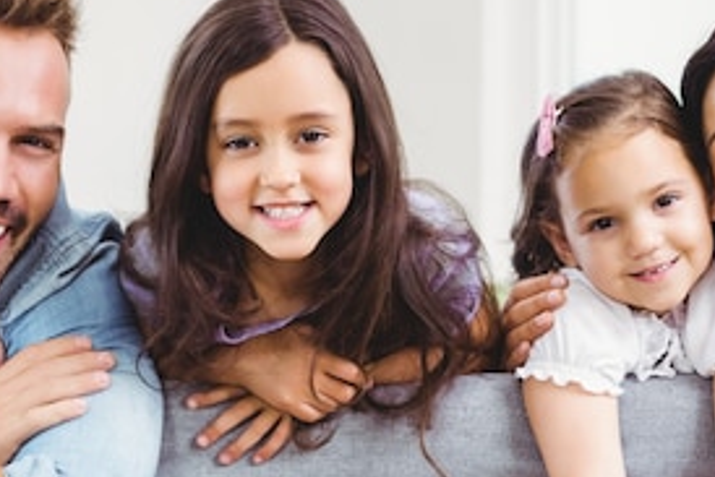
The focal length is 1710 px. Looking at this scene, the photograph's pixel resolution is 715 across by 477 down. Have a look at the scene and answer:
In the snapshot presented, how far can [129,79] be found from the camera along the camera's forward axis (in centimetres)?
503

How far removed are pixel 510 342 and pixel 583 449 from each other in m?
0.25

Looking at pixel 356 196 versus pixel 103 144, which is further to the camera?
pixel 103 144

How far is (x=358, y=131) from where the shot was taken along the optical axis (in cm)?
187

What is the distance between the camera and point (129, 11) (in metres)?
5.04

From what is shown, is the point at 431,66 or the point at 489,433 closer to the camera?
the point at 489,433

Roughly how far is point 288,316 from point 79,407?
295mm

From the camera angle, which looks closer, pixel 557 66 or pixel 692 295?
pixel 692 295

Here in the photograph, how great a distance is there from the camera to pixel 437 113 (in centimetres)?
498

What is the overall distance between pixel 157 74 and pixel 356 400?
137 inches

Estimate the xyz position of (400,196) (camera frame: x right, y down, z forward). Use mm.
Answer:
(47, -45, 1867)

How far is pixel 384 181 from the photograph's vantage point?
1863 millimetres

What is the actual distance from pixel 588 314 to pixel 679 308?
15cm

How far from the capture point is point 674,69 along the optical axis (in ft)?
17.1

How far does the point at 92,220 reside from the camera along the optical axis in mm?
1947

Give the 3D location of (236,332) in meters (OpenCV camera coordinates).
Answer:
(-0.13, 0.10, 1.79)

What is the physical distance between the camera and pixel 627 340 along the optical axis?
5.71 ft

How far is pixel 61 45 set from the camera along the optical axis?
76.2 inches

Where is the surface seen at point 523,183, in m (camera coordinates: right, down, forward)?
(0.19, -0.06, 1.91)

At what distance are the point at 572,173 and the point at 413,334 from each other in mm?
242

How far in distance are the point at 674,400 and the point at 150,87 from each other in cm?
355
